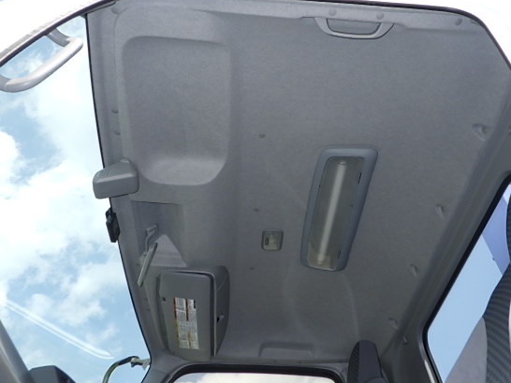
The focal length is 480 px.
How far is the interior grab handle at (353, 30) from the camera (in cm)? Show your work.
Opposite edges: (315, 22), (391, 28)
Actual size ≈ 15.9 cm
Size in the image = √((391 - 315)² + (28 - 22)²) = 76 px
Distance from the camera = focal length · actual size / size in the image = 480 · 15.9 / 76 = 100.4 cm
